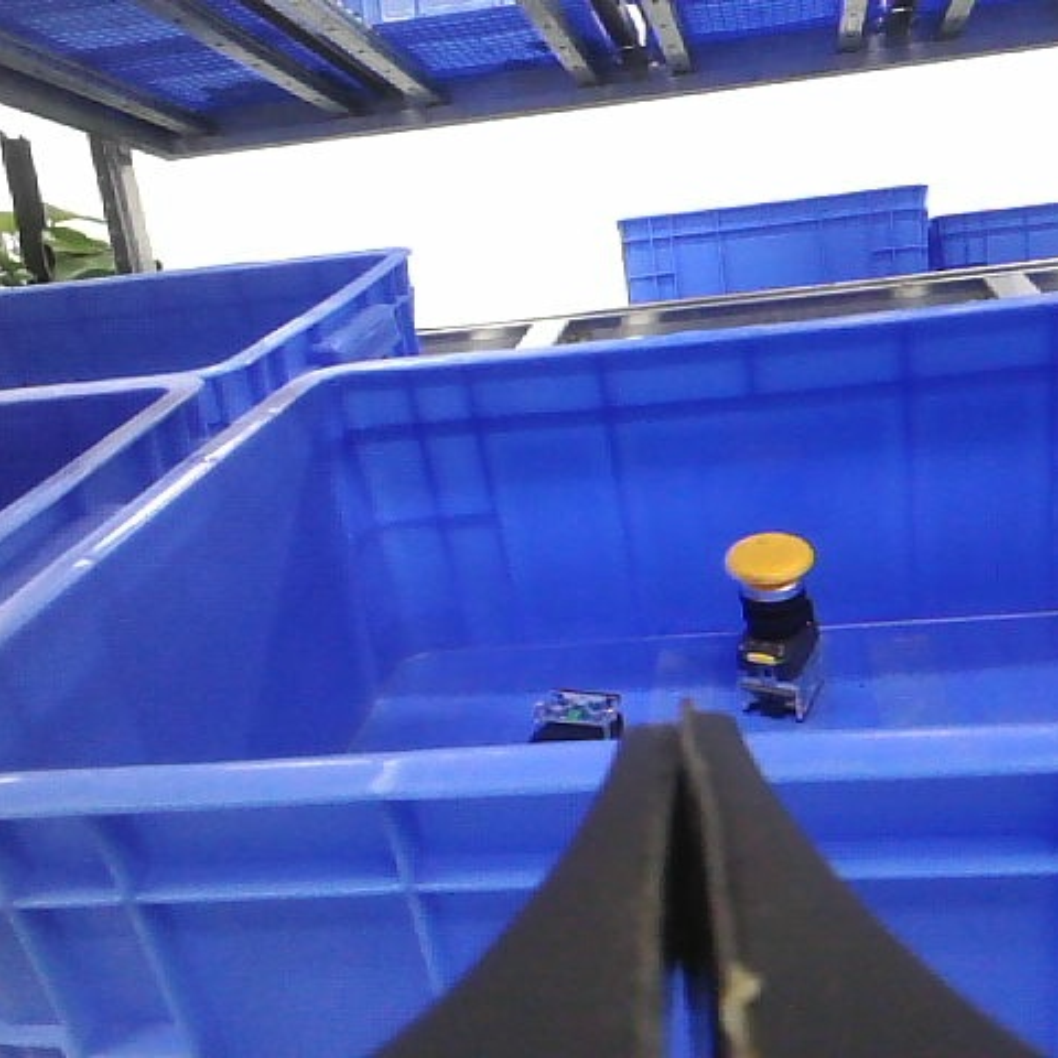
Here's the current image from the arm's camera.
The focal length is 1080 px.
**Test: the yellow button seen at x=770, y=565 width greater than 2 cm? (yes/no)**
yes

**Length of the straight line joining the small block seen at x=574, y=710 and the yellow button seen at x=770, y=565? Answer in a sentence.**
The 3D distance between the small block seen at x=574, y=710 and the yellow button seen at x=770, y=565 comes to 10.6 cm.

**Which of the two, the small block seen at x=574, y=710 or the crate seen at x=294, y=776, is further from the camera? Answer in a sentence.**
Of the two, the small block seen at x=574, y=710 and the crate seen at x=294, y=776, the farther is the small block.

